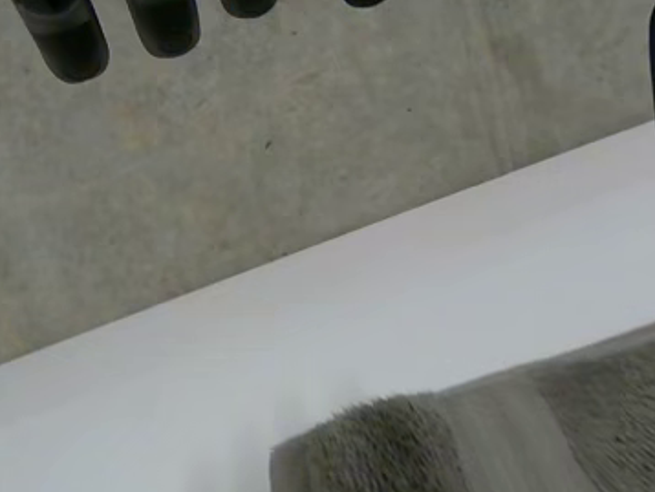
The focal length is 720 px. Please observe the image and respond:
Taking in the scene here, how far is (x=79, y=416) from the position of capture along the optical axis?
18.73 inches

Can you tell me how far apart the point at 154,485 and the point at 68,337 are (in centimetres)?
33.6

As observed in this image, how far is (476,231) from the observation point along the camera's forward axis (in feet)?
1.827

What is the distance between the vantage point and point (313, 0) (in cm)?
62.3

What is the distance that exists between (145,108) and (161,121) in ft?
0.054

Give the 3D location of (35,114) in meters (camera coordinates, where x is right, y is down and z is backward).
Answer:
(-0.236, -0.107, -0.612)

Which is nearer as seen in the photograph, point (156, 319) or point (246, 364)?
point (246, 364)

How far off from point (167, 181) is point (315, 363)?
28.1 centimetres

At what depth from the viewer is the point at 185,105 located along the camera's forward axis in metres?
0.627

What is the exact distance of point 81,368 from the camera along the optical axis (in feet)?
1.866

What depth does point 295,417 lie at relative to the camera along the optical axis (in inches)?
14.61

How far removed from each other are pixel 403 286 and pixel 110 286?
28.9cm

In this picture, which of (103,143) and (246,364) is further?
(103,143)

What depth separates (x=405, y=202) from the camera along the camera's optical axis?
2.220 ft

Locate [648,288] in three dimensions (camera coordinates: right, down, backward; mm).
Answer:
(171, 22, -369)

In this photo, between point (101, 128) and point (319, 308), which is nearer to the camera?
point (319, 308)

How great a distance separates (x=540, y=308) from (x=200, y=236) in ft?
1.163

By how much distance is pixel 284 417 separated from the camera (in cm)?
37.5

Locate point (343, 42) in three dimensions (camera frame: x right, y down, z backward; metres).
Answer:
(0.015, -0.176, -0.634)

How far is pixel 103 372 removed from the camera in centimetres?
54.1

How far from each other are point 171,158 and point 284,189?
101 millimetres
